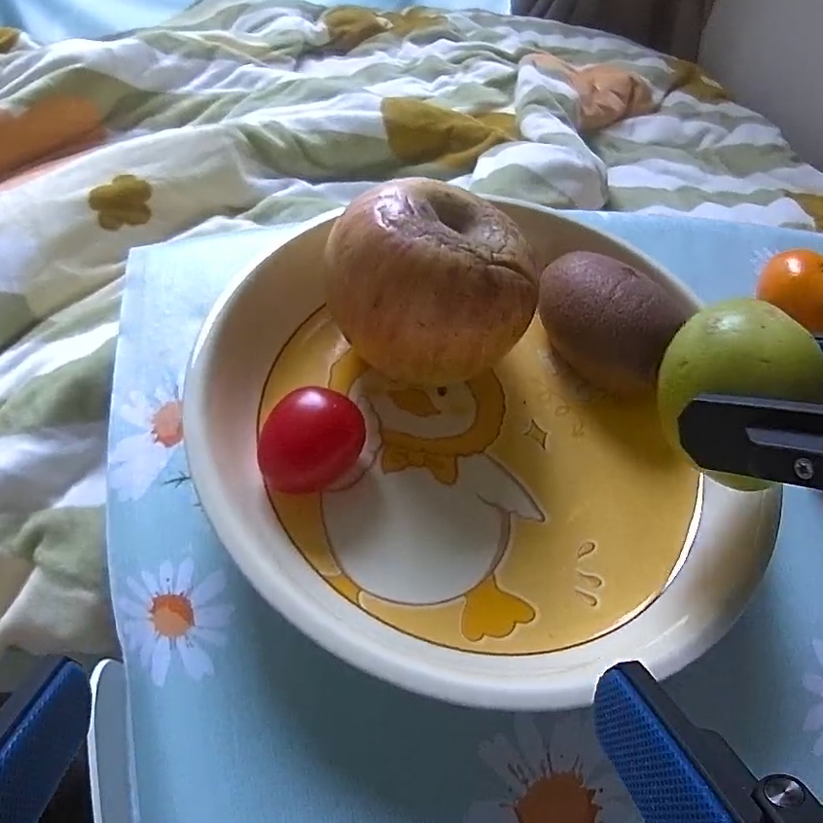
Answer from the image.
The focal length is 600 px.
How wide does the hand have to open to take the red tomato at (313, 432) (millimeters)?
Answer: Best guess: 32 millimeters.
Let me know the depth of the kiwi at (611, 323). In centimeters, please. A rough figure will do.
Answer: Around 19 centimeters.
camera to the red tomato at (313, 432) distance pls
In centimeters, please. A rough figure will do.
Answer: It's roughly 18 centimeters from the lens.
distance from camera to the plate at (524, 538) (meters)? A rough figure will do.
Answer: Roughly 0.18 meters from the viewpoint.
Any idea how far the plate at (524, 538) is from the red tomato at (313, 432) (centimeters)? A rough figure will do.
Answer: Just about 7 centimeters.
